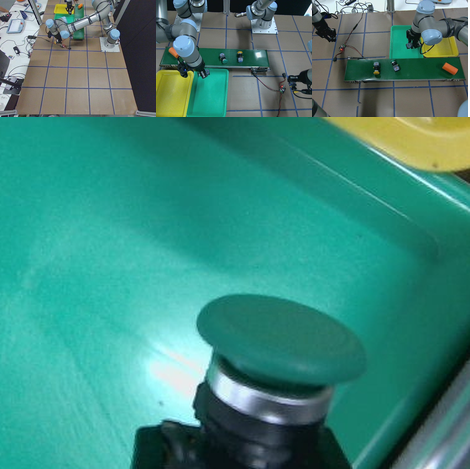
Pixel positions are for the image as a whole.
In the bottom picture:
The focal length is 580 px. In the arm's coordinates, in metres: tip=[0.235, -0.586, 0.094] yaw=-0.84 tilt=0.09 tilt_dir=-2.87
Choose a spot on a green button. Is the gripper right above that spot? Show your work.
Green button: at (284, 338)
Where the gripper would land: (234, 462)
Gap right in the picture ~ 0.012 m
Gap up in the picture ~ 0.040 m
Picture right, in the arm's axes = (cos(yaw), sin(yaw)) = (cos(-0.84), sin(-0.84)) = (0.667, -0.745)
Picture up, in the arm's axes = (-sin(yaw), cos(yaw)) = (0.745, 0.667)
Move = gap right * picture right + gap up * picture up = 0.012 * (0.667, -0.745) + 0.040 * (0.745, 0.667) = (0.038, 0.018) m
Target = tip + move = (0.235, -0.586) + (0.038, 0.018) = (0.273, -0.568) m
Length of the move = sqrt(0.038**2 + 0.018**2) = 0.042 m
Lined up (within 0.02 m)? 0.042 >= 0.02, so no
